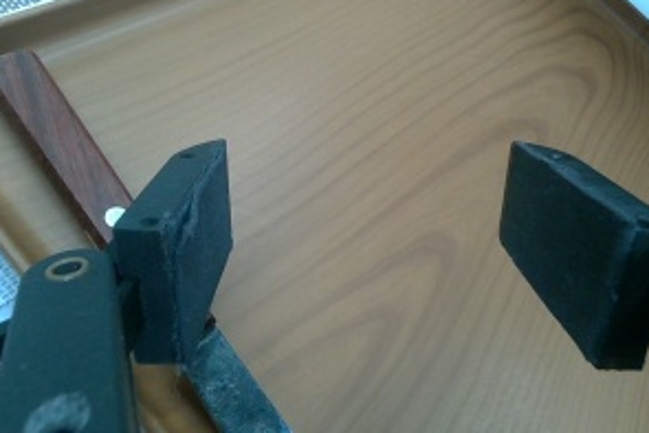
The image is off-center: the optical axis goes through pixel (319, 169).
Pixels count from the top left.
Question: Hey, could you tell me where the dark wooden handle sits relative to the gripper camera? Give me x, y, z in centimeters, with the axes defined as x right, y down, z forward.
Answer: [-8.5, -2.5, 13.5]

